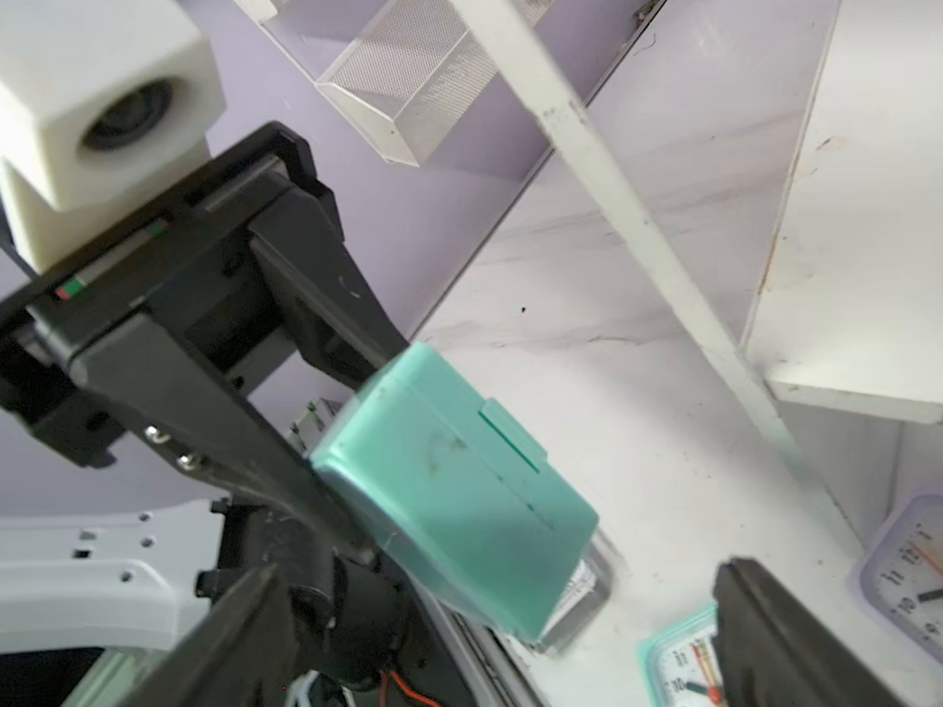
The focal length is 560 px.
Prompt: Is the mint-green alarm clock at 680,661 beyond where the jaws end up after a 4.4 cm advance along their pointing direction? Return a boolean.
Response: True

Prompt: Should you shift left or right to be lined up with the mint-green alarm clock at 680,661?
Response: right

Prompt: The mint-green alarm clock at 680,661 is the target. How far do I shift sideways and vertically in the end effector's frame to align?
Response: Right 8.7 cm, down 18.7 cm

